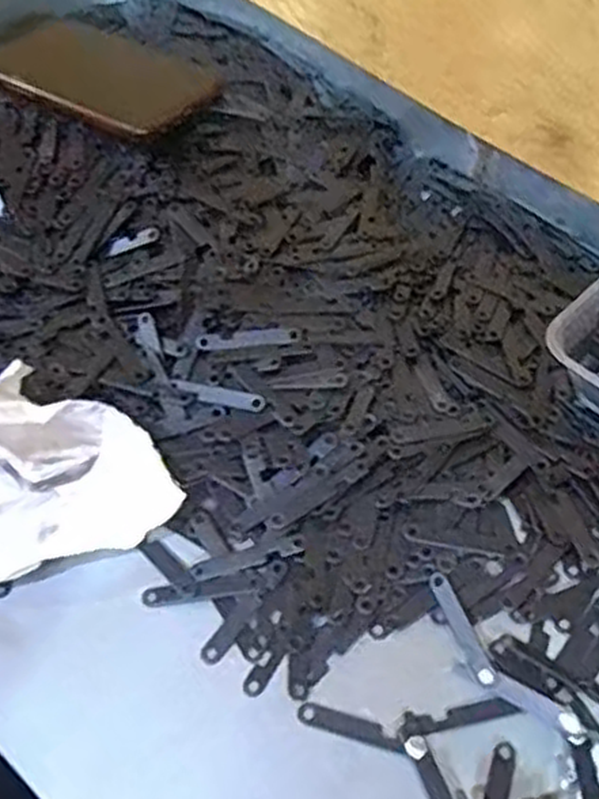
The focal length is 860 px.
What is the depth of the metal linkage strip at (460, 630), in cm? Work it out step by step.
Edges: (431, 574), (493, 688)
Physical size ~ 5.5 cm
Size in pixels = sqrt((493 - 431)**2 + (688 - 574)**2) = 130 px
Distance = focal length * physical size / size in pixels = 860 * 5.5 / 130 = 36.4 cm
